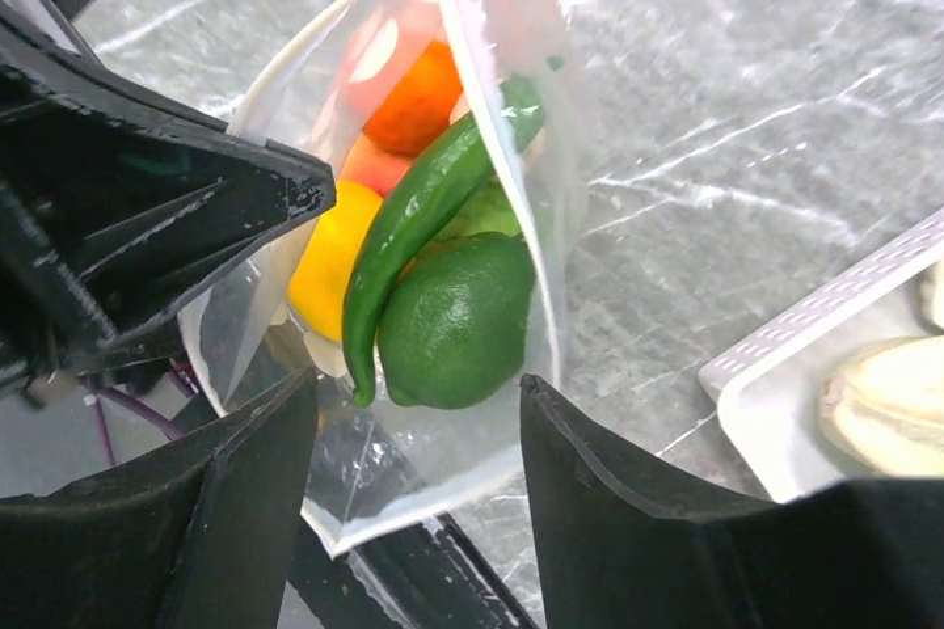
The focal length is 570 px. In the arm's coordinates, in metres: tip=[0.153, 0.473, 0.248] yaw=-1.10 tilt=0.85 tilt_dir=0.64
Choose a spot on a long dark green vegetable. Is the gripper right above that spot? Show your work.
Long dark green vegetable: at (452, 169)
Where the gripper would land: (465, 350)
Offset right in the image ~ -0.004 m
Offset up in the image ~ 0.072 m
Image right, in the arm's axes = (cos(yaw), sin(yaw)) = (cos(-1.10), sin(-1.10)) = (0.454, -0.891)
Image up, in the arm's axes = (-sin(yaw), cos(yaw)) = (0.891, 0.454)
Move = offset right * image right + offset up * image up = -0.004 * (0.454, -0.891) + 0.072 * (0.891, 0.454) = (0.062, 0.036) m
Goal = tip + move = (0.153, 0.473) + (0.062, 0.036) = (0.215, 0.509) m
Distance to move = sqrt(0.062**2 + 0.036**2) = 0.072 m
Lined up (within 0.02 m)? 0.072 >= 0.02, so no
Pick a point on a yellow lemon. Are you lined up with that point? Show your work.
Yellow lemon: at (321, 278)
Where the gripper would land: (465, 350)
Offset right in the image ~ -0.074 m
Offset up in the image ~ 0.031 m
Image right, in the arm's axes = (cos(yaw), sin(yaw)) = (cos(-1.10), sin(-1.10)) = (0.454, -0.891)
Image up, in the arm's axes = (-sin(yaw), cos(yaw)) = (0.891, 0.454)
Move = offset right * image right + offset up * image up = -0.074 * (0.454, -0.891) + 0.031 * (0.891, 0.454) = (-0.006, 0.080) m
Goal = tip + move = (0.153, 0.473) + (-0.006, 0.080) = (0.147, 0.553) m
Distance to move = sqrt((-0.006)**2 + 0.080**2) = 0.080 m
Lined up (within 0.02 m)? 0.080 >= 0.02, so no
